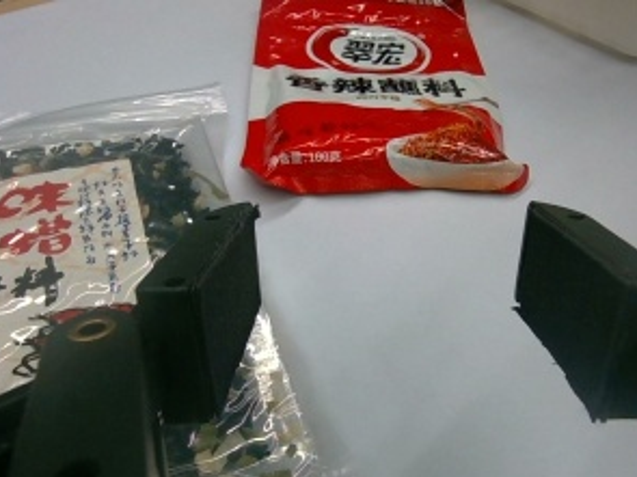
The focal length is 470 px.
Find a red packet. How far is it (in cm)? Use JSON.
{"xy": [378, 98], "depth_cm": 27.8}
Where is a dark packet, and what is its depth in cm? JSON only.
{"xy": [14, 260], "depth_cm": 17.9}
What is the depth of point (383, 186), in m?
0.242
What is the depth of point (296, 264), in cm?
21.3
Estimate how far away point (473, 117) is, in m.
0.257
